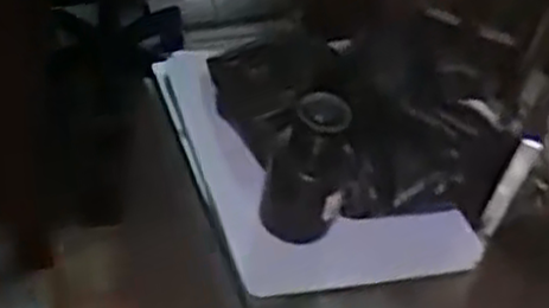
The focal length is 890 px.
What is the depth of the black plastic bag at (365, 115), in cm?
55.0
